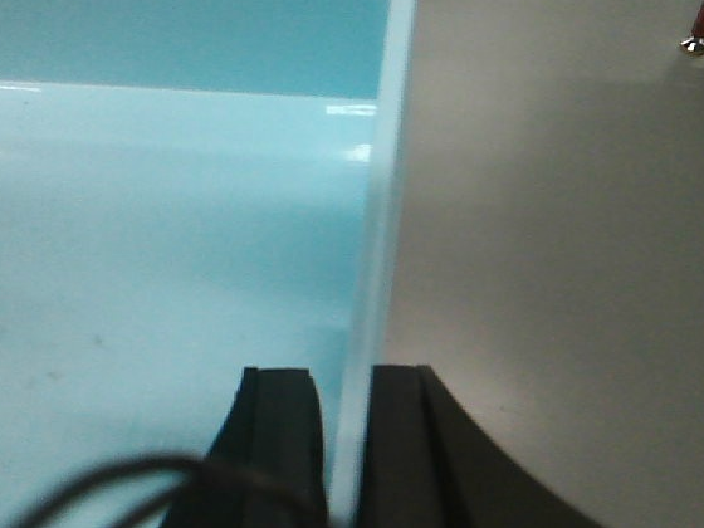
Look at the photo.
Prompt: Is the surface at (391, 43) less than 23 cm from the camera?
(A) No (B) Yes
Response: (B)

Prompt: please estimate depth for the surface at (50, 99)
(A) 22.8 cm (B) 10.8 cm (C) 5.1 cm (D) 48.0 cm
Response: (A)

Prompt: Can you measure the surface at (391, 43) to the surface at (229, 169)?
(A) 10.7 cm (B) 19.0 cm (C) 33.7 cm
Response: (A)

Prompt: Compute the norm of the vector from the surface at (11, 301) to the surface at (50, 99).
(A) 7.5 cm (B) 5.0 cm
Response: (A)

